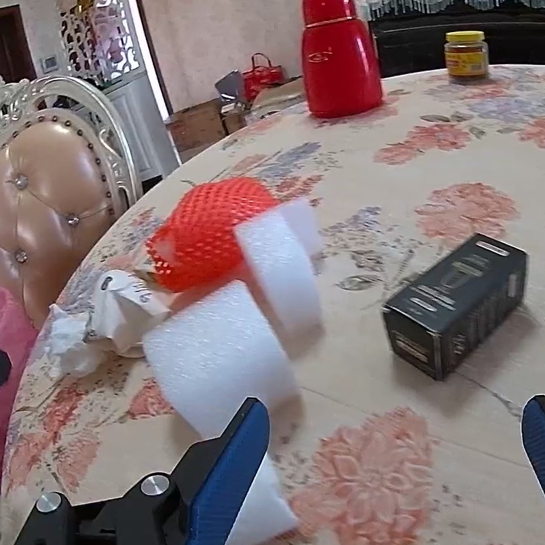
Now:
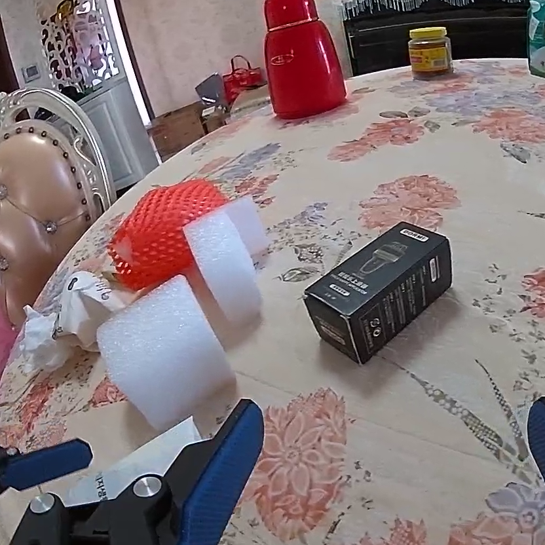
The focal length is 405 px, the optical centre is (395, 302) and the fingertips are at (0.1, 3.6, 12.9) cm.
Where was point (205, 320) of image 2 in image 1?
[271, 333]
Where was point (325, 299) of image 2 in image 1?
[410, 314]
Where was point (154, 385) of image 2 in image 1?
[213, 402]
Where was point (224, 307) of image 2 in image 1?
[281, 316]
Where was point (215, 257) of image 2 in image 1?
[276, 262]
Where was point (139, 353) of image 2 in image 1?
[196, 367]
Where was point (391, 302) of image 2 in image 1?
[475, 319]
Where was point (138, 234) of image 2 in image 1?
[184, 232]
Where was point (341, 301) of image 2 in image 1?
[428, 317]
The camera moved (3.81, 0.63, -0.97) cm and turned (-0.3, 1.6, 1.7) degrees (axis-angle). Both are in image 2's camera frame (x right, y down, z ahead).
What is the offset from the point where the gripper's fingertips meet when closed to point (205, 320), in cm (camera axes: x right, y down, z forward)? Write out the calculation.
Same point in image 1: (271, 333)
Lens distortion: too large to triangulate
Depth by eye: about 20.2 cm
Right of the camera: about -10.3 cm
Down from the camera: about 1.0 cm
Offset = (right, down, depth) - fingertips = (-10.3, 1.0, 20.2) - (0.1, 3.6, 12.9) = (-10.4, -2.6, 7.3) cm
Between the fingers? no
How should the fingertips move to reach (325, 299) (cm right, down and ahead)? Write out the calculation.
Same point in image 1: (410, 314)
Lens distortion: small
Without the rotation = (410, 314) rotated by (0.3, -1.6, -1.7) degrees = (399, 312)
Parallax in x = 399 - 325 = 74 px
Pixels from centre = 399 - 395 = 4 px
Depth = (focal length * move right - pixels from centre * move ahead) / parallax = (405 * 3.81 - 4 * (-0.97)) / 74 = (1543.05 - (-3.88)) / 74 = 1546.93 / 74 = 20.9 cm
Right of the camera = (x - centre x) * depth / focal length = (325 - 395) * 20.9 / 405 = -3.6 cm
Down from the camera = (y - centre y) * depth / focal length = (299 - 302) * 20.9 / 405 = -0.2 cm
Offset = (right, down, depth) - fingertips = (-3.6, -0.2, 20.9) - (0.1, 3.6, 12.9) = (-3.7, -3.8, 8.0) cm
Between the fingers? no
